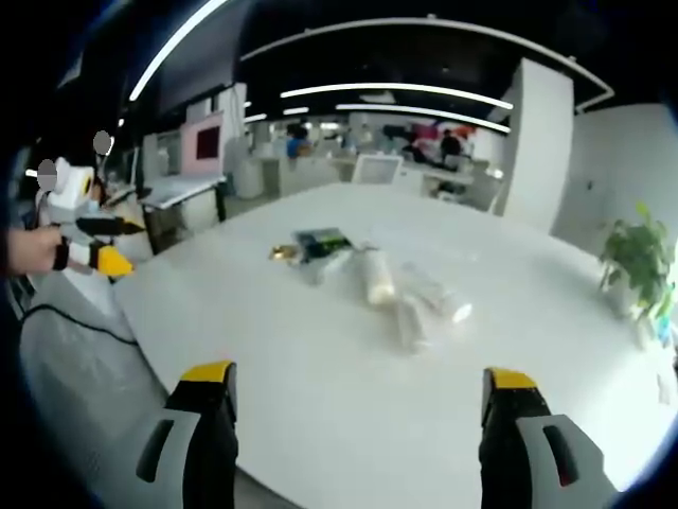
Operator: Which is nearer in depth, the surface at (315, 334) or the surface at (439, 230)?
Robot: The closer one is the surface at (315, 334).
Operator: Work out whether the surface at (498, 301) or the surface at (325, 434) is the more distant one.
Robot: The surface at (498, 301), I'd say.
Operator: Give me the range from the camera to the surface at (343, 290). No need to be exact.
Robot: About 0.38 metres.
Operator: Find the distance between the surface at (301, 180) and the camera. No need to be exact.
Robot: Close to 2.85 metres.
